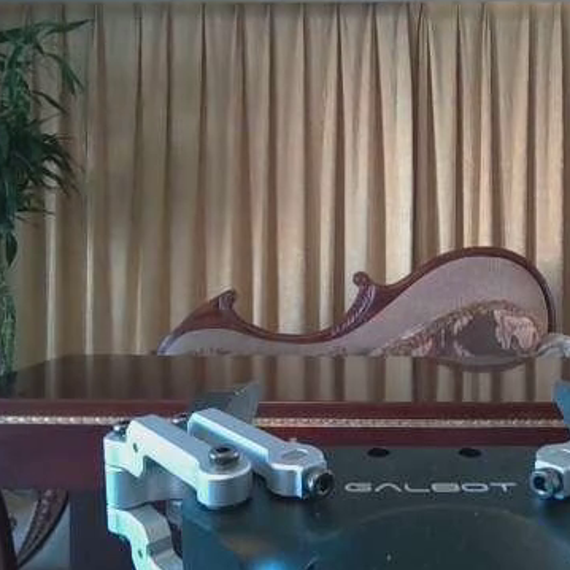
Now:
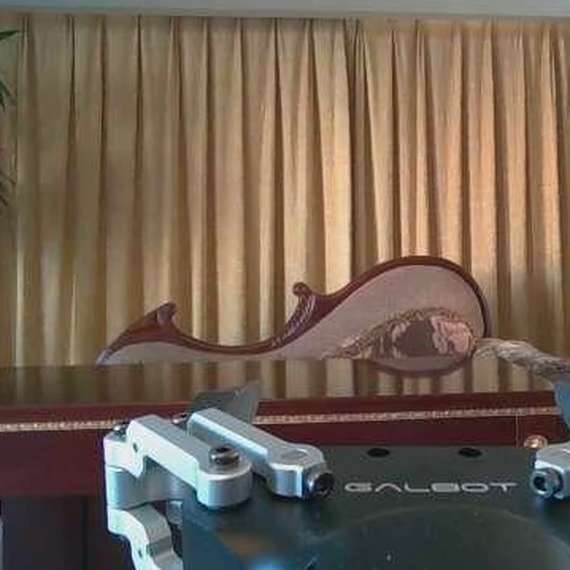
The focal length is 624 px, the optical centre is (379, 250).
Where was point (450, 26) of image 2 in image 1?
[517, 7]
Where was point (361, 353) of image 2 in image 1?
[421, 346]
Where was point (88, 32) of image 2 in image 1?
[154, 20]
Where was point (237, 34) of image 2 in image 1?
[300, 19]
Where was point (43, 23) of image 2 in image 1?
[112, 11]
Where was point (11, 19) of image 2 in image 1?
[83, 9]
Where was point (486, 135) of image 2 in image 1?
[554, 121]
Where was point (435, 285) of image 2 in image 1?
[499, 277]
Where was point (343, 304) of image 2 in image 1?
[403, 295]
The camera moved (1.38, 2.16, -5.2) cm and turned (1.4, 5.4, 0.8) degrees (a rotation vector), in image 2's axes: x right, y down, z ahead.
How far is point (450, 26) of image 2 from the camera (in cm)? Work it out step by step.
Match in image 1: (517, 7)
Lens distortion: small
Corrected for the turn = (517, 7) rotated by (-1.4, -5.4, -0.8) degrees = (452, 27)
Parallax in x = 452 − 450 = 2 px, too small to triangulate
Depth by eye ≈ 336.0 cm
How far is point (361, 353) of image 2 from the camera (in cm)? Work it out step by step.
Match in image 1: (421, 346)
Lens distortion: small
Corrected for the turn = (421, 346) rotated by (-1.4, -5.4, -0.8) degrees = (364, 361)
Parallax in y = 361 − 353 = 8 px, too small to triangulate
Depth by eye ≈ 240.5 cm
